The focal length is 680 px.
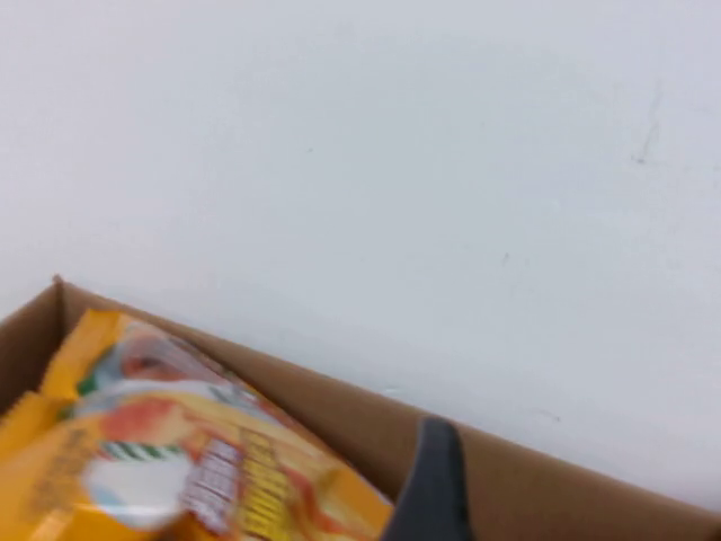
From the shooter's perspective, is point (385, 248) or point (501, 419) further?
point (501, 419)

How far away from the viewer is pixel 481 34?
0.708 feet

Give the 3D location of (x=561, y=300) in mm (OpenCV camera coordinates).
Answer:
(76, 5, 256)

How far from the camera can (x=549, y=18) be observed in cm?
20.9

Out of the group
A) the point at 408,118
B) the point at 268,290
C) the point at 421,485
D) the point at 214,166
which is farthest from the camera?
the point at 268,290

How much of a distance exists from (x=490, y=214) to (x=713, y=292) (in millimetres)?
82

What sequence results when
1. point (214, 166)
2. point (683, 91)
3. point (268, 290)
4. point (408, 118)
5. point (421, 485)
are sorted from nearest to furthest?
point (421, 485) → point (683, 91) → point (408, 118) → point (214, 166) → point (268, 290)

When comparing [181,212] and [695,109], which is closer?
[695,109]

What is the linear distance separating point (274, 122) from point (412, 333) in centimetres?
9.9

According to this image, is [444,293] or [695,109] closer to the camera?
[695,109]

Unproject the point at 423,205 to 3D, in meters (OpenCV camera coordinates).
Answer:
(0.024, -0.029, 0.249)

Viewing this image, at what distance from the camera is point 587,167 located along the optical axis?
229 millimetres

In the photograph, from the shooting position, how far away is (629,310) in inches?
9.92

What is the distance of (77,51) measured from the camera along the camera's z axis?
24.9 centimetres

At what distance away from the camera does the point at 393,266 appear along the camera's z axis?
0.264m

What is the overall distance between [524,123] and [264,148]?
0.304 ft

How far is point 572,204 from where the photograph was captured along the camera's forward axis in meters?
0.236

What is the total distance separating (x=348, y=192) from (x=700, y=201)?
0.389 ft

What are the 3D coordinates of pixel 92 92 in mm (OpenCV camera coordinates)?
(-98, -72, 256)

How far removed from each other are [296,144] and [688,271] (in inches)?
5.69

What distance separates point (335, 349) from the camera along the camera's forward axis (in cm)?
28.9

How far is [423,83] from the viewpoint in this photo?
227 millimetres

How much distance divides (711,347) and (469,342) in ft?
0.287
